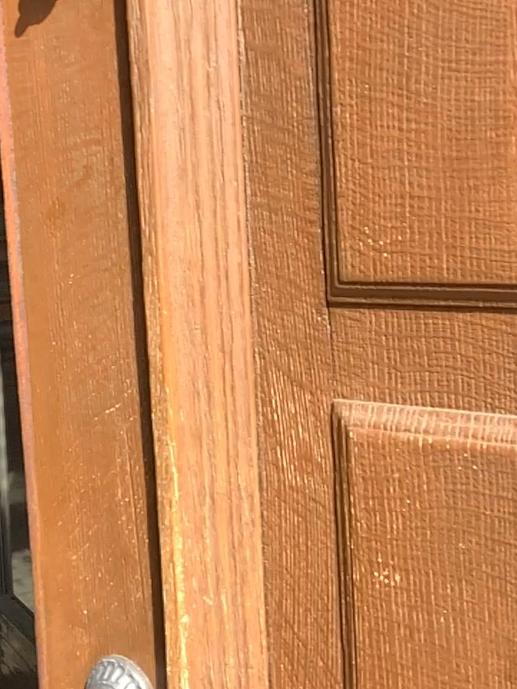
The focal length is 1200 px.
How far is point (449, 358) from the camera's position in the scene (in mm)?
676

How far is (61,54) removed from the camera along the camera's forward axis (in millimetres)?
777

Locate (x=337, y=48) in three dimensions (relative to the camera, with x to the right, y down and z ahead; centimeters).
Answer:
(4, -17, 68)

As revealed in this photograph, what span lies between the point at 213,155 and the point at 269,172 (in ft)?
0.14

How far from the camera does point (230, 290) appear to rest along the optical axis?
0.74 meters

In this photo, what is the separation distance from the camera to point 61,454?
2.75 ft

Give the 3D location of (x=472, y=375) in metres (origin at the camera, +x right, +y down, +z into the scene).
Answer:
(0.12, 0.02, 0.67)

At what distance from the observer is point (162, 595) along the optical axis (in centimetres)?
79

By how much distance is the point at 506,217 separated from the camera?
2.07ft

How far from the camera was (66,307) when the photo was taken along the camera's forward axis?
816mm

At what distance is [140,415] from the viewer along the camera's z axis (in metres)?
0.77

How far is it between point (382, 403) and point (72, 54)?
305 mm

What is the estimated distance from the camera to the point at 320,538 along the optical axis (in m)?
0.76

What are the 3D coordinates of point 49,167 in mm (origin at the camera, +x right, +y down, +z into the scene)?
(-140, -120, 798)
